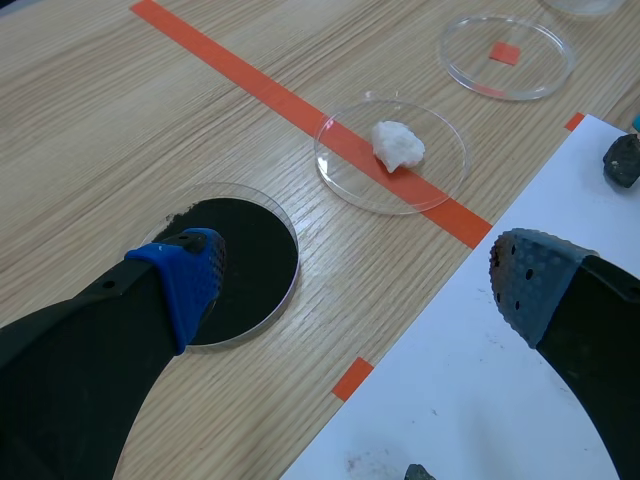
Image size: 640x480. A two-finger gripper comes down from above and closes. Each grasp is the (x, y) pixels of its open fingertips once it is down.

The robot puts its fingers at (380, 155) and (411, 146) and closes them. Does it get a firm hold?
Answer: No

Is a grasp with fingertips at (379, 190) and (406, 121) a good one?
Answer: Yes

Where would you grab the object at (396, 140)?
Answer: [[359, 159], [431, 141]]

